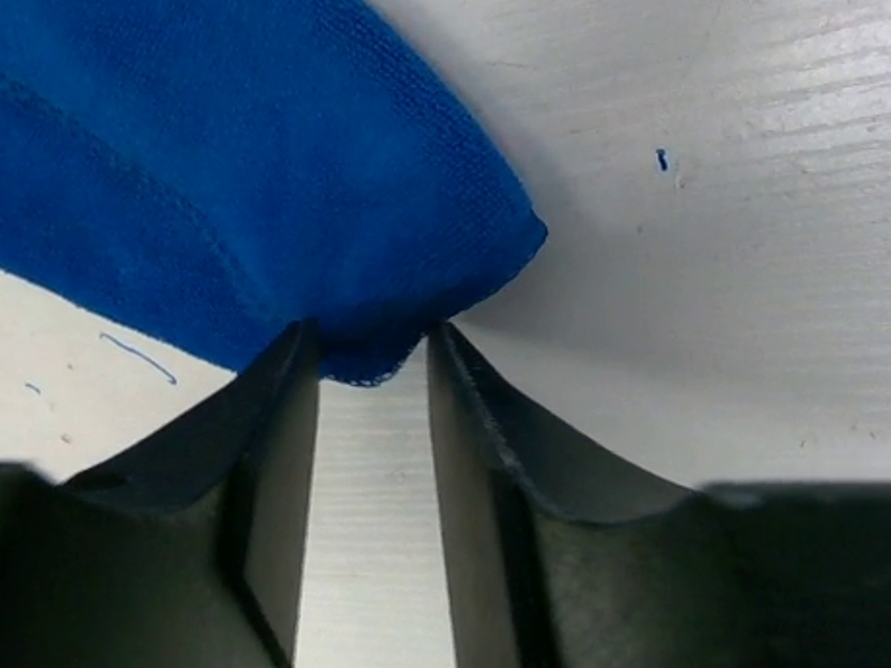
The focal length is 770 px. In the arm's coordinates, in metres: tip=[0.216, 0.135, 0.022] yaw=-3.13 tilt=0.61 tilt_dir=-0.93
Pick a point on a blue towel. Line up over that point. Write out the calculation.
Blue towel: pixel (33, 43)
Spot straight below the gripper: (394, 314)
Error right in the image: about -0.081 m
Error up in the image: about 0.052 m
Image right, in the arm's axes = (cos(yaw), sin(yaw)) = (cos(-3.13), sin(-3.13)) = (-1.000, -0.012)
Image up, in the arm's axes = (-sin(yaw), cos(yaw)) = (0.012, -1.000)
Move = error right * image right + error up * image up = -0.081 * (-1.000, -0.012) + 0.052 * (0.012, -1.000) = (0.082, -0.051) m
New position = tip + move = (0.216, 0.135) + (0.082, -0.051) = (0.298, 0.084) m
Length of the move = sqrt(0.082^2 + (-0.051)^2) = 0.097 m
Lined up already (within 0.02 m)? 0.097 >= 0.02, so no
